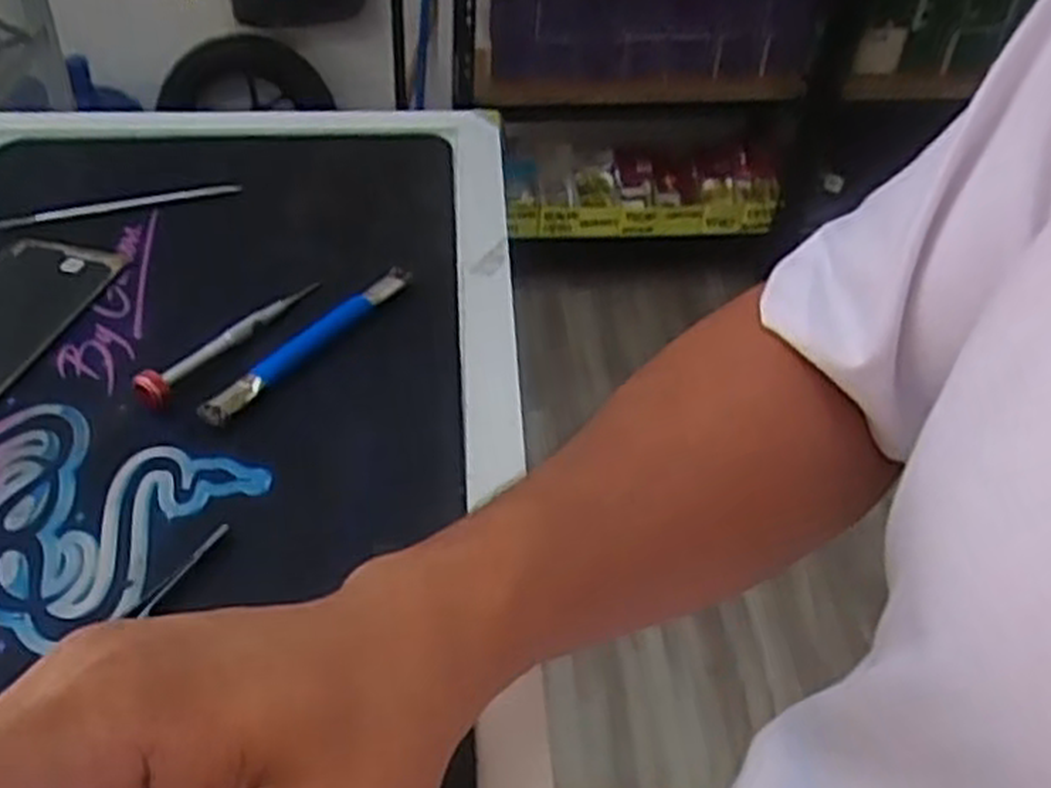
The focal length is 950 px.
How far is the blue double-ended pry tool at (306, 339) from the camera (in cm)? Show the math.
Opposite edges: (204, 420), (407, 271)
True size across the view ≈ 11.9 cm
Apparent size = √((407 - 204)² + (420 - 271)²) = 252 px
Depth = focal length × true size / apparent size = 950 × 11.9 / 252 = 44.9 cm
